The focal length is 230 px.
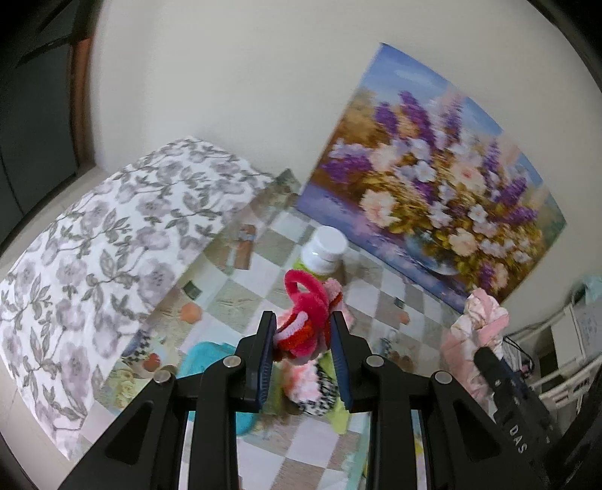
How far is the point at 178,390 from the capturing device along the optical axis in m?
0.06

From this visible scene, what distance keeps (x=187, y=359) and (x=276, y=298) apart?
0.19m

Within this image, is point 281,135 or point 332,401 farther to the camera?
point 281,135

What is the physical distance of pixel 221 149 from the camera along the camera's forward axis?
536 millimetres

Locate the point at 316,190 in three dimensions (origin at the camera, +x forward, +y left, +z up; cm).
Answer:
(45.3, -3.4, 13.9)

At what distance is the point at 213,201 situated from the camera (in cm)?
42.4

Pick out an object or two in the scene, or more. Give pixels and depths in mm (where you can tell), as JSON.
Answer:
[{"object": "white pill bottle", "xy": [324, 253], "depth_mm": 308}, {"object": "flower painting", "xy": [433, 185], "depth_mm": 374}, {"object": "floral grey tablecloth", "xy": [94, 256]}, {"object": "teal cloth", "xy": [205, 356], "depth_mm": 189}]

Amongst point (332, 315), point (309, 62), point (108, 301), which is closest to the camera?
point (332, 315)

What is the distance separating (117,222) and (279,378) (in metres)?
0.37

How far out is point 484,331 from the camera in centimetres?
14.4

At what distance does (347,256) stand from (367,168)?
177 millimetres

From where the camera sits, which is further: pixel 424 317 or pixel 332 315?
pixel 424 317

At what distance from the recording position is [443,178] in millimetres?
361

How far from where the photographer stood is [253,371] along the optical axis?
72mm

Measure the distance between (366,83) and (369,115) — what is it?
63mm

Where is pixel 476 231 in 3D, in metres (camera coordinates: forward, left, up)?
(0.383, -0.376, 0.058)

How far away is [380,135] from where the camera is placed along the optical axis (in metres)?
0.36

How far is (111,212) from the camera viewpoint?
1.053ft
